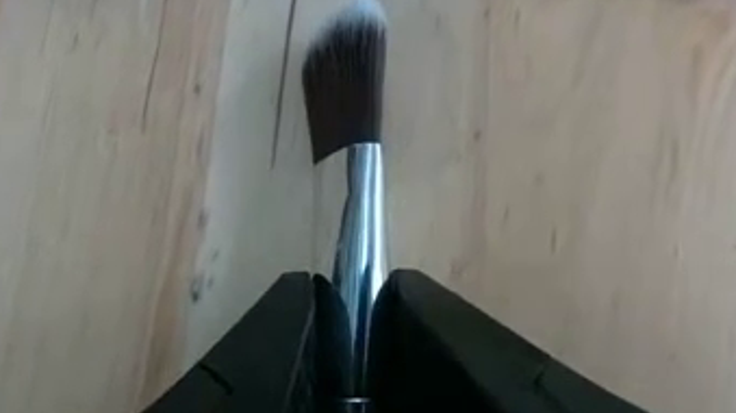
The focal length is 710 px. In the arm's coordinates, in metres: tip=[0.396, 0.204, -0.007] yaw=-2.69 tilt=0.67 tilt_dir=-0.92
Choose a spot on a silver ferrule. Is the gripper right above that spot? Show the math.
Silver ferrule: pixel (363, 229)
Going straight down, the gripper lands at: (363, 318)
Error right in the image ≈ 0.002 m
Error up in the image ≈ 0.010 m
Image right, in the arm's axes = (cos(yaw), sin(yaw)) = (cos(-2.69), sin(-2.69)) = (-0.900, -0.436)
Image up, in the arm's axes = (-sin(yaw), cos(yaw)) = (0.436, -0.900)
Move = error right · image right + error up · image up = 0.002 · (-0.900, -0.436) + 0.010 · (0.436, -0.900) = (0.003, -0.010) m
Target = tip + move = (0.396, 0.204) + (0.003, -0.010) = (0.399, 0.194) m
Length of the move = √(0.003² + (-0.010)²) = 0.010 m
Lined up (within 0.02 m)? 0.010 < 0.02, so yes
